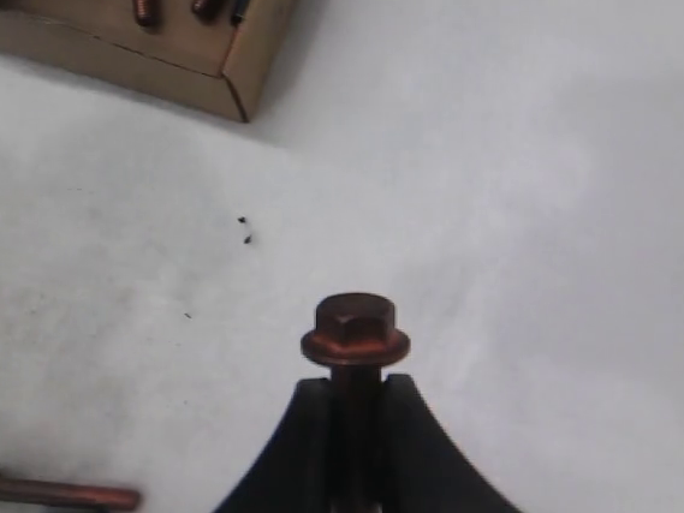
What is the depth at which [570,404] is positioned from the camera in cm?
27.1

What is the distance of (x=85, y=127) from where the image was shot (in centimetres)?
28.7

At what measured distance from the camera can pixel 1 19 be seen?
24.9cm

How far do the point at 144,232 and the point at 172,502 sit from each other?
0.123 m

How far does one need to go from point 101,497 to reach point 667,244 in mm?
281

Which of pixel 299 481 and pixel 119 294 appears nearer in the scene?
pixel 299 481

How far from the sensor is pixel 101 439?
0.270 metres

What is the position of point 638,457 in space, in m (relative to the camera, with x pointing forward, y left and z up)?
(0.267, -0.133, -0.090)

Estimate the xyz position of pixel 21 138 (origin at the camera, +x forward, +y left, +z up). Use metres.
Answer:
(0.286, 0.154, 0.057)

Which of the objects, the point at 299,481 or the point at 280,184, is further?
the point at 280,184

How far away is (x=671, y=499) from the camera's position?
26.5 cm

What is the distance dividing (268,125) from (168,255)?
79 mm

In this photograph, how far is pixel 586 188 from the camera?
0.284 m

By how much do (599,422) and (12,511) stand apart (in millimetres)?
264

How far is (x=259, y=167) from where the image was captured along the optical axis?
0.285 metres

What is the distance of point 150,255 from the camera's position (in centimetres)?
28.0

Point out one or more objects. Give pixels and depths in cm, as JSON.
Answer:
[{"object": "cardboard box", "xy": [106, 55], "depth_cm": 25.4}]
